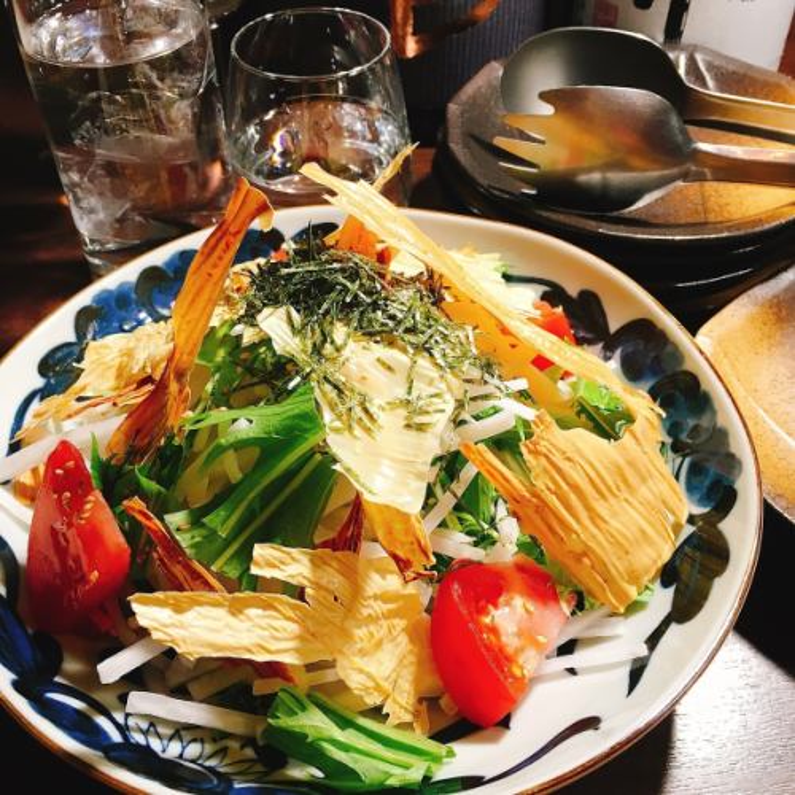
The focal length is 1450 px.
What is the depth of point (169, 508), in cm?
44.2
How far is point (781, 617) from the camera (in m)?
0.479
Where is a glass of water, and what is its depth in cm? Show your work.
Pixel: (314, 102)
Edge pixels: (293, 10), (320, 199)
Apparent span = sqrt((320 - 293)**2 + (199 - 10)**2) = 191 px
Real span ~ 8.2 cm
Distance = focal length * real span / apparent span = 1450 * 8.2 / 191 = 62.3 cm
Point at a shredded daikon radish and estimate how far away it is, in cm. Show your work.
Pixel: (194, 713)
Edge pixels: (127, 700), (264, 727)
Apparent span = sqrt((264 - 127)**2 + (727 - 700)**2) = 140 px
Real span ~ 3.9 cm
Distance = focal length * real span / apparent span = 1450 * 3.9 / 140 = 40.4 cm
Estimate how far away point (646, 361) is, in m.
0.510
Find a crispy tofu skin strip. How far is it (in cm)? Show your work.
Pixel: (457, 274)
Edge pixels: (304, 166), (619, 385)
Apparent span = sqrt((619 - 304)**2 + (385 - 166)**2) = 384 px
Real span ~ 11.9 cm
Distance = focal length * real span / apparent span = 1450 * 11.9 / 384 = 44.9 cm
